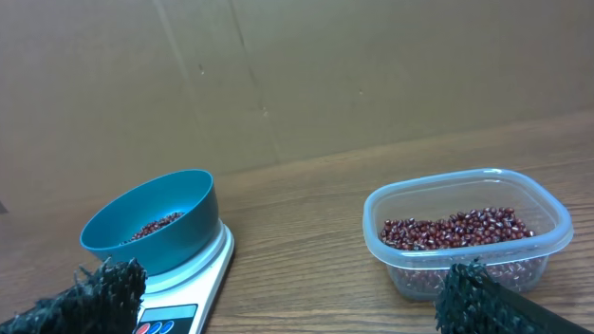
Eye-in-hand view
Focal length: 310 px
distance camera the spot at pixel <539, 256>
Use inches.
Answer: around 8.8 inches
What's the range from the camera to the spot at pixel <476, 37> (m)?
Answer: around 0.510 meters
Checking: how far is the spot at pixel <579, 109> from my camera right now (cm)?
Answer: around 53.2 centimeters
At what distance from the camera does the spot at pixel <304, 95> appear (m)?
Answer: around 0.596 meters
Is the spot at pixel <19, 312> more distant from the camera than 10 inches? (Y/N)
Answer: Y
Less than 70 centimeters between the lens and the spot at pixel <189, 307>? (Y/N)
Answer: Y
